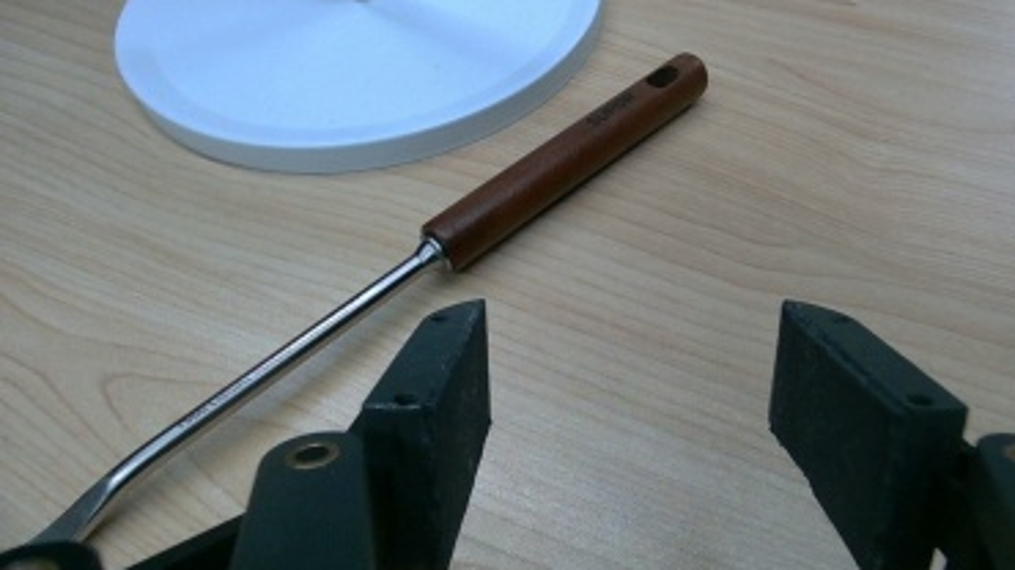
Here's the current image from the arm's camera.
A grasp on the handle requires a jaw opening of about 1.7 cm.
